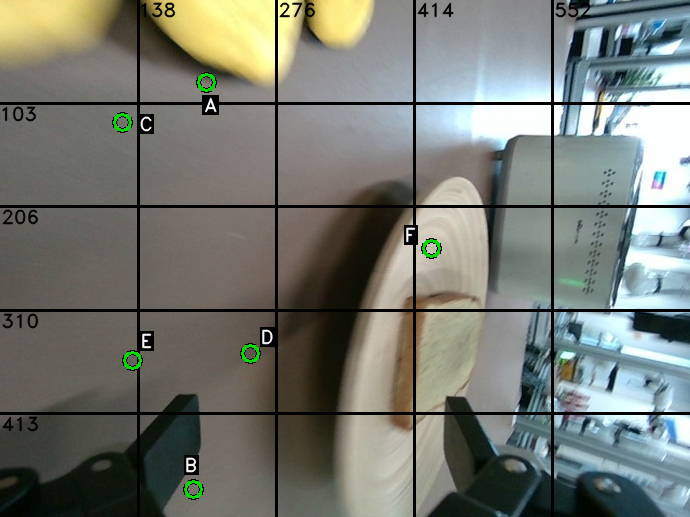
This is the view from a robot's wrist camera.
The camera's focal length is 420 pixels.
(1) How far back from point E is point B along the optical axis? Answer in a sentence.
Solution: I'd say 3.8 cm.
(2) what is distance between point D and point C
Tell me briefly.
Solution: Roughly 12.4 cm.
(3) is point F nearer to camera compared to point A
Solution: no
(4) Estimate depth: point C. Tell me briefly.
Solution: 14.3 cm from the camera.
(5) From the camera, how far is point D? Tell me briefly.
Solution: Approximately 21.7 cm.
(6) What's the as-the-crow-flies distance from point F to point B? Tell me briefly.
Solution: ~22.9 cm
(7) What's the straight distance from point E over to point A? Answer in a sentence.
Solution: They're about 11.4 cm apart.
